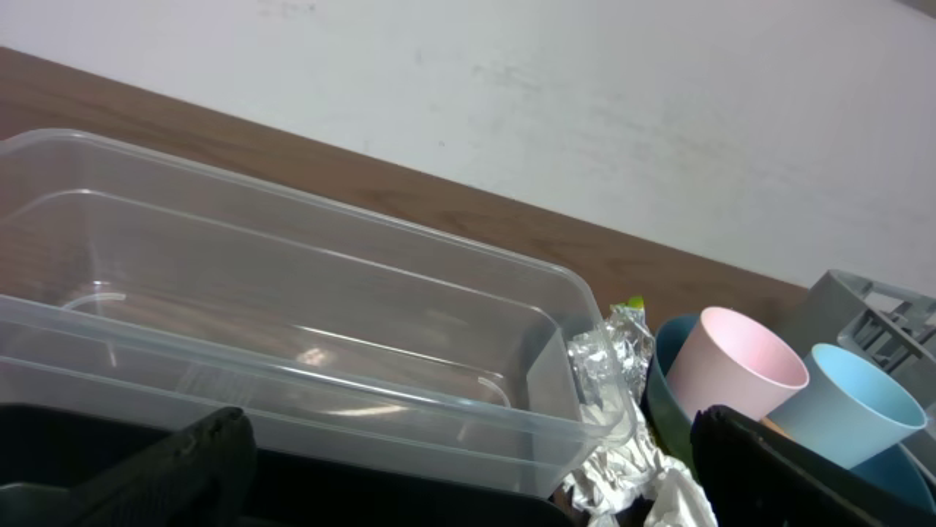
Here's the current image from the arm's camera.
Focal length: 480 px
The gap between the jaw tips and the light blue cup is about 34 cm.
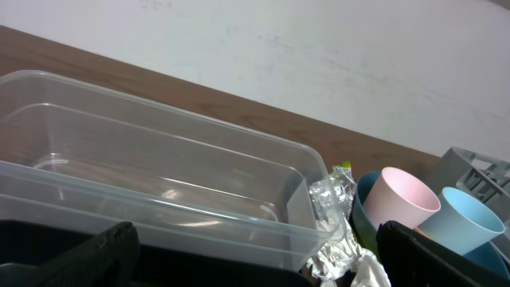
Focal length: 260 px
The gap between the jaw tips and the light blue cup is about 34 cm.
